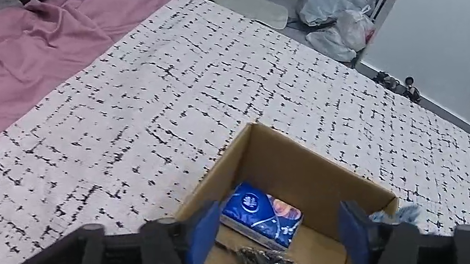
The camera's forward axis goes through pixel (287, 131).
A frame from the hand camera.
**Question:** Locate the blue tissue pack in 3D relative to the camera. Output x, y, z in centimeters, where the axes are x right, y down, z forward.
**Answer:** [-1.7, 8.9, 31.3]

